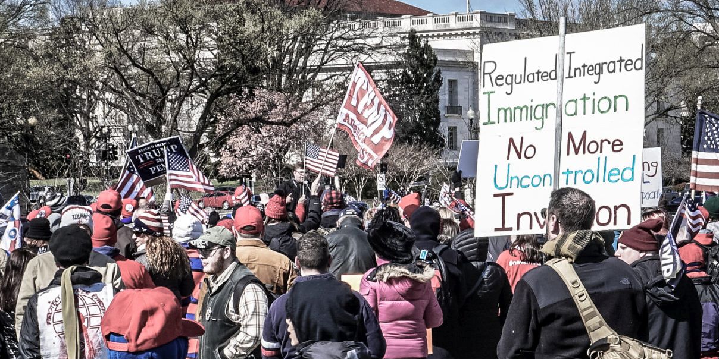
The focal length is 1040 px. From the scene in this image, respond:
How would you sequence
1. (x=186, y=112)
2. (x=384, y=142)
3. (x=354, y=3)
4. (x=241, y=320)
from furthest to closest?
(x=354, y=3) > (x=186, y=112) > (x=384, y=142) > (x=241, y=320)

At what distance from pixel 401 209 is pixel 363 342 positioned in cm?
703

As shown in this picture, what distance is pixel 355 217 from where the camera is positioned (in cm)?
912

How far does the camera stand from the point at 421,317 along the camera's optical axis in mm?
7192

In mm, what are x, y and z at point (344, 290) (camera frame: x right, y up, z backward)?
(-76, -576, -5398)

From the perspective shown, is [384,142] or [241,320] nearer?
[241,320]

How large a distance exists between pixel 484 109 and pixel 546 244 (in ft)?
7.78

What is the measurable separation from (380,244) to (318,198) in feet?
35.0

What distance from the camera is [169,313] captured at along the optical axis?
3.97 metres

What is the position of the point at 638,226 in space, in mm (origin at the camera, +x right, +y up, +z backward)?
(1734, -295, -6512)

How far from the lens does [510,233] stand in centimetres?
667

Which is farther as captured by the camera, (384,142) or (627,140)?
(384,142)

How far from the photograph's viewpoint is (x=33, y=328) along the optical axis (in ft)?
18.9

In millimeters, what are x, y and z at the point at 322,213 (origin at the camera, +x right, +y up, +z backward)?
(-504, -455, -14071)

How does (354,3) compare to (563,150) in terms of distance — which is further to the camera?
(354,3)

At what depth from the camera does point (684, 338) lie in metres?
6.46

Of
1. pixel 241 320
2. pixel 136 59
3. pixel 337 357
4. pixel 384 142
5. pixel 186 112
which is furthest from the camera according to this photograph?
pixel 186 112

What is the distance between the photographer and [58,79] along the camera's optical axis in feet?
133

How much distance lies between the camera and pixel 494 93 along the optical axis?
23.4 ft

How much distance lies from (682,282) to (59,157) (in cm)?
4644

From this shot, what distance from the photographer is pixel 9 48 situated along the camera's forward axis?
40.6m

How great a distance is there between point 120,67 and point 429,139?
31179 mm

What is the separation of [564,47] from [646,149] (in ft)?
30.0
